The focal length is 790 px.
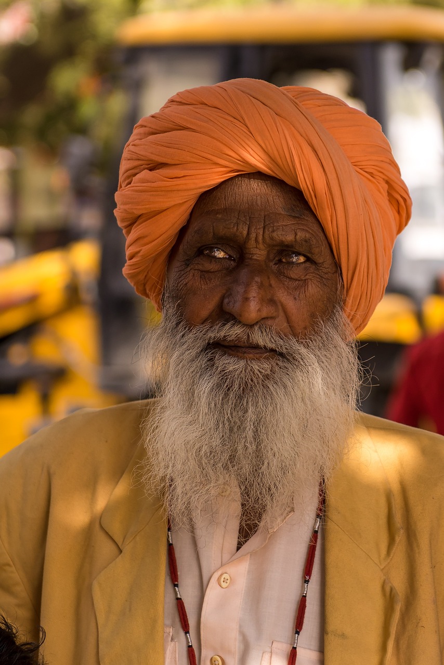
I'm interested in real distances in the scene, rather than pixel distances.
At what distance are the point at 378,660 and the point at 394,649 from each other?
47 mm

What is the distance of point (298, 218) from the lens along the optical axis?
6.82ft

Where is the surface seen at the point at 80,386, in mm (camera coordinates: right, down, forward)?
(-1233, 468, 6848)

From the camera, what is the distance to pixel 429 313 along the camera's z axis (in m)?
5.73

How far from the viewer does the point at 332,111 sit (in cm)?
211

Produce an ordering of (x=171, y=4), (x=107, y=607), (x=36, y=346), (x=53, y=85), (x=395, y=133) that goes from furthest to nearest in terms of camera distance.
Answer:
(x=53, y=85)
(x=171, y=4)
(x=36, y=346)
(x=395, y=133)
(x=107, y=607)

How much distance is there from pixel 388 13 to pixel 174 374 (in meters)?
4.45

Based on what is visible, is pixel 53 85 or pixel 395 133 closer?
pixel 395 133

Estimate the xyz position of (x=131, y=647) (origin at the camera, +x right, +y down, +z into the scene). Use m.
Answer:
(-0.22, 0.75, 1.87)

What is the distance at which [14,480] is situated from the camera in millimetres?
2146

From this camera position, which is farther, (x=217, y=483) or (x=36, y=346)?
(x=36, y=346)

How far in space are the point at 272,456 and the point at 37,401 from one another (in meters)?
5.10

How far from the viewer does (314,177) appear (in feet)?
6.60

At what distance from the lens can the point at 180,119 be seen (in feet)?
6.89

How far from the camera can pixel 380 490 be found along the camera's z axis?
2023 mm

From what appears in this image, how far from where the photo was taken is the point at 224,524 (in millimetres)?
2049

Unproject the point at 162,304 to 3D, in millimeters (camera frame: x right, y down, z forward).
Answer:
(-179, -84, 2365)

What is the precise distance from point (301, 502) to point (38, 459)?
2.38ft

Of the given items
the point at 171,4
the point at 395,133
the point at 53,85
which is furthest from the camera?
the point at 53,85

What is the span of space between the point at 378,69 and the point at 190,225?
4014mm

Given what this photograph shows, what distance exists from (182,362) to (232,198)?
0.46 m

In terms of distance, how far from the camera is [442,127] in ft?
18.8

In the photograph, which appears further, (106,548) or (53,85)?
(53,85)
